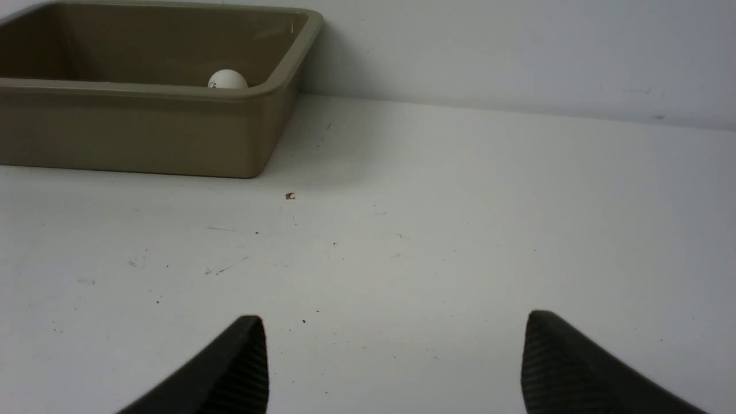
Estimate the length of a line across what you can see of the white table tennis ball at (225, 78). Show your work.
Actual size ≈ 3.4 cm
Opposite edges: (210, 78), (244, 78)
Apparent size = 244 - 210 = 34 px
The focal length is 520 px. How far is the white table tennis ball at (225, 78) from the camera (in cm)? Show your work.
Depth = focal length * actual size / apparent size = 520 * 3.4 / 34 = 52.0 cm
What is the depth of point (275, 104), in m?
0.430
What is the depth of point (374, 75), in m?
0.576
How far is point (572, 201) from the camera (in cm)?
42.7
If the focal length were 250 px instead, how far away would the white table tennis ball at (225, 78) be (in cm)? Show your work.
Depth = focal length * actual size / apparent size = 250 * 3.4 / 34 = 25.0 cm
